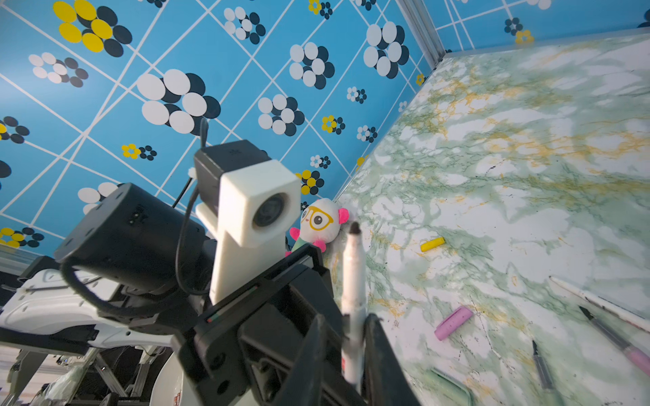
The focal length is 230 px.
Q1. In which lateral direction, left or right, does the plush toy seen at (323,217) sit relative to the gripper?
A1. left

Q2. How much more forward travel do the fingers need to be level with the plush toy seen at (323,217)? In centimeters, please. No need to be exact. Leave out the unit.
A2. 39

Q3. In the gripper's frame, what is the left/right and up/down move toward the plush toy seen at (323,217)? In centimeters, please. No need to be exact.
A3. left 4 / down 19

